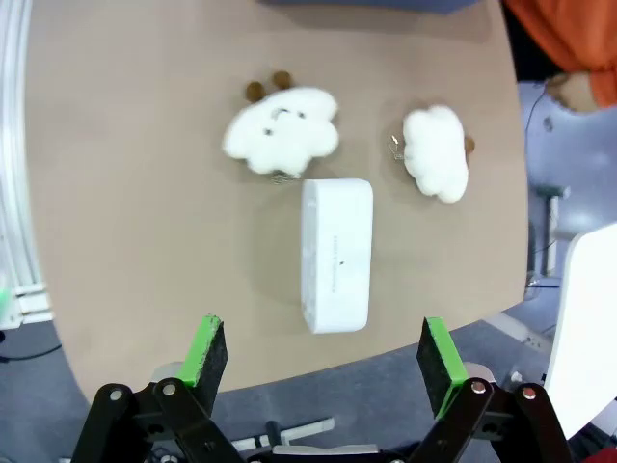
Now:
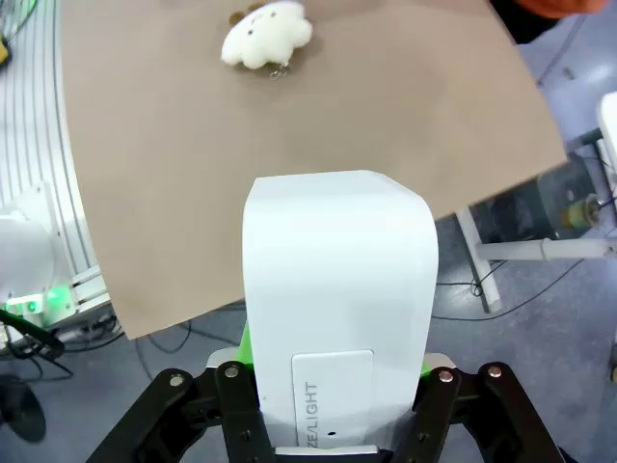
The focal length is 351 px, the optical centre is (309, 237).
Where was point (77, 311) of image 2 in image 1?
[21, 323]
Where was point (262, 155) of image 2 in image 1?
[245, 270]
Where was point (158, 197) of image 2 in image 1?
[126, 288]
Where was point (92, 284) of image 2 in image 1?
[35, 299]
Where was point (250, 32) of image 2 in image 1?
[267, 131]
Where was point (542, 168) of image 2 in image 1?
[498, 309]
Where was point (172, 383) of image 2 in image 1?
on the gripper
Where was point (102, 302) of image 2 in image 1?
[46, 320]
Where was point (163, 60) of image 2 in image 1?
[147, 112]
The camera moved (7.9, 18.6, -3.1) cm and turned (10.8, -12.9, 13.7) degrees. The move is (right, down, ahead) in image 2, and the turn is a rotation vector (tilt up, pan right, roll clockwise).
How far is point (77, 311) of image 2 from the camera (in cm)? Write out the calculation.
Same point in image 1: (21, 323)
Lens distortion: too large to triangulate
Depth ≈ 48.0 cm
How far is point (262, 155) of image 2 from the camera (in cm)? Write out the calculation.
Same point in image 1: (245, 270)
Lens distortion: small
Without the rotation = (245, 270) rotated by (-10.8, 12.9, -13.7) degrees = (341, 343)
Shift in y = 343 - 155 = 188 px
Pixels from centre = 343 - 237 = 106 px
Depth = (focal length × move down - pixels from centre × move ahead) / shift = (351 × 18.6 - 106 × (-3.1)) / 188 = (6528.6 - (-328.6)) / 188 = 6857.2 / 188 = 36.5 cm
